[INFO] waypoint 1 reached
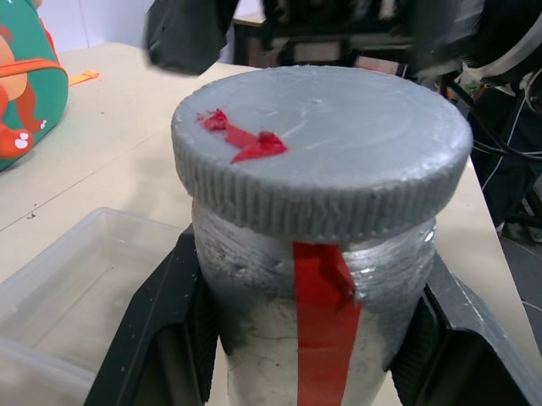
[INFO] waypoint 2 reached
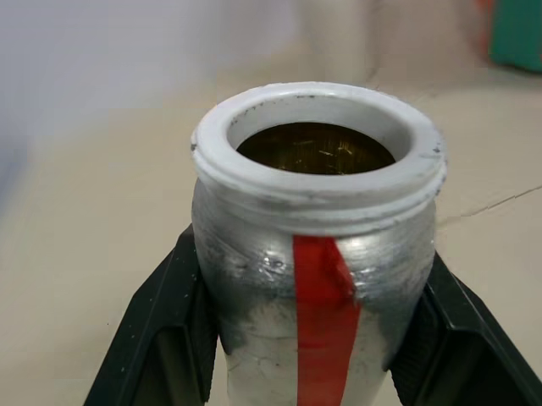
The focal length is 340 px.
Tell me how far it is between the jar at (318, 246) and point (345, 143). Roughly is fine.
28 millimeters
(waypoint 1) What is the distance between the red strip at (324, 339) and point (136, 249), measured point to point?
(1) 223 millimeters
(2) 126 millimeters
(1)
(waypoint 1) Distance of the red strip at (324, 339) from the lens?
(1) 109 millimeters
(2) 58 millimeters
(2)
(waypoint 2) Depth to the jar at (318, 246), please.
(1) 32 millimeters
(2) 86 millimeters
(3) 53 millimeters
(3)
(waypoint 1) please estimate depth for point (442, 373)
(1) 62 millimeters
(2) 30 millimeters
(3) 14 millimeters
(1)
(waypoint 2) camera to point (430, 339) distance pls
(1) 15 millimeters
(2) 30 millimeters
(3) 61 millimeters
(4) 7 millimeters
(3)
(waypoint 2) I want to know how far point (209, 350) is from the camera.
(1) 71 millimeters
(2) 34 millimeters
(1)
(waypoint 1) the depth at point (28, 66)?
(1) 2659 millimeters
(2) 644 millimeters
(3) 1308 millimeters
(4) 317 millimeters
(4)
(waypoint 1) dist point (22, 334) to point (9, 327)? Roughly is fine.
11 millimeters
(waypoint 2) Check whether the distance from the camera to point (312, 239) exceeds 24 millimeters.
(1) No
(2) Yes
(2)
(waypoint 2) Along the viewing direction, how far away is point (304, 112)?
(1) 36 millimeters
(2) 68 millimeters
(2)
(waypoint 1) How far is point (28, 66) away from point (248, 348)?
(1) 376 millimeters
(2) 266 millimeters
(1)
